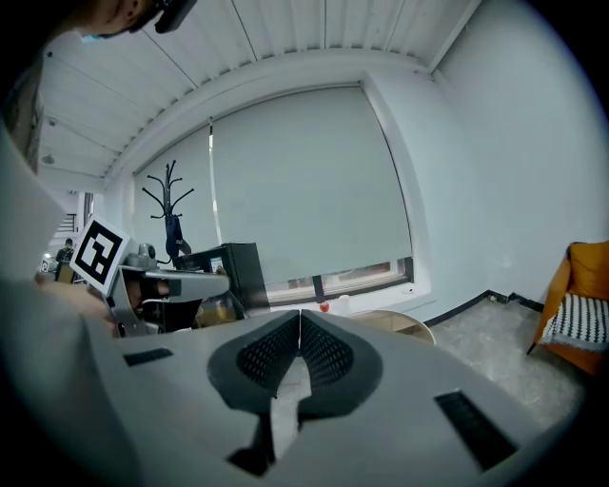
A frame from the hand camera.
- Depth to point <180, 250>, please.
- That's 80.0cm.
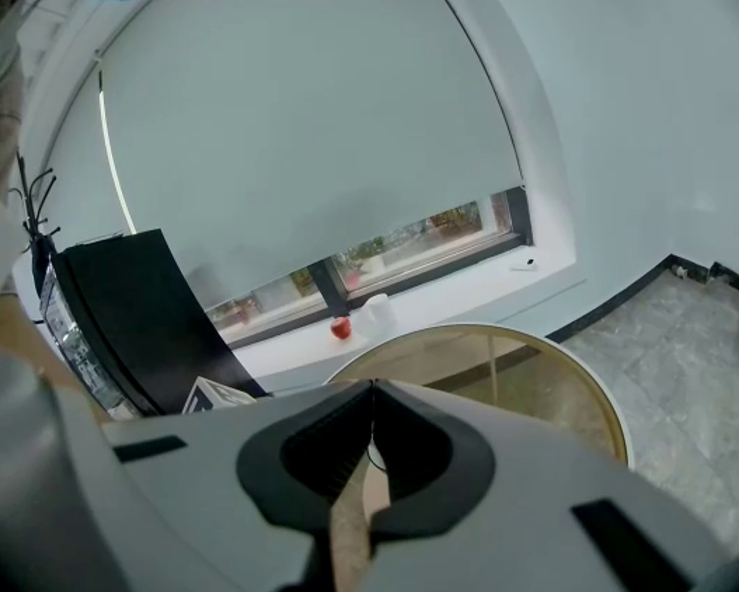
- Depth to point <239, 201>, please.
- That's 66.7cm.
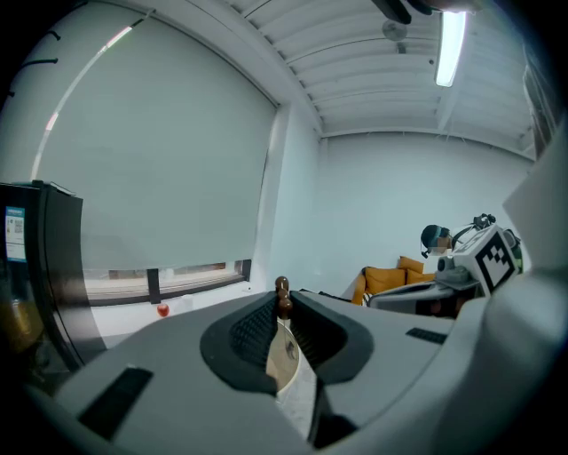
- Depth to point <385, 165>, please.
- That's 159.0cm.
